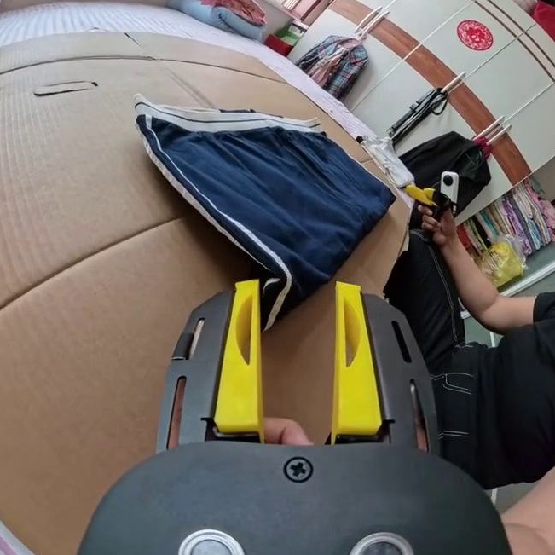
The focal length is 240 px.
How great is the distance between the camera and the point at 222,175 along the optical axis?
29.9 cm

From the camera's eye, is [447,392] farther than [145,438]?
Yes

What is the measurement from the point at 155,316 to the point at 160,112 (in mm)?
292

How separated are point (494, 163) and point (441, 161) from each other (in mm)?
538

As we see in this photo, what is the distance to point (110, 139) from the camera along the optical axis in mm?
245

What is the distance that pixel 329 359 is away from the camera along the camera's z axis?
0.854 feet

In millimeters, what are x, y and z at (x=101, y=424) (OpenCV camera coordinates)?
(-123, 99, 120)

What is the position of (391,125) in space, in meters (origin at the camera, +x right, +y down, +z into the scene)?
(1.055, -1.445, 1.851)

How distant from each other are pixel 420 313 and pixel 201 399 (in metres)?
0.749

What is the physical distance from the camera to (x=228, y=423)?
6.3 cm

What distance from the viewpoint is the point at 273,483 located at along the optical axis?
0.042 metres

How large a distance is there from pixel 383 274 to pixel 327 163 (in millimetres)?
302

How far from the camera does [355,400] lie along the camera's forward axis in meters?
0.067

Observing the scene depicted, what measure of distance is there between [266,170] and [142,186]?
0.645 feet

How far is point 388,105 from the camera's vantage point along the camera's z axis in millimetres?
1769

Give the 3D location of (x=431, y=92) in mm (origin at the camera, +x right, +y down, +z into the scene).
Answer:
(1314, -1636, 1454)

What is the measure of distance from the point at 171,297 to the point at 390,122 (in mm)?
2490

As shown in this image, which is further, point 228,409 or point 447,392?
point 447,392

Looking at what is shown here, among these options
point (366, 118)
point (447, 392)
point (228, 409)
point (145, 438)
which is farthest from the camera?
point (366, 118)

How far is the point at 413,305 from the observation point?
0.676m

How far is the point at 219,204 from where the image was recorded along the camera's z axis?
0.885 ft

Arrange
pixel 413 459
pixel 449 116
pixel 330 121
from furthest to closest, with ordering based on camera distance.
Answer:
pixel 449 116 → pixel 330 121 → pixel 413 459

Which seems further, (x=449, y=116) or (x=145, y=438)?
(x=449, y=116)
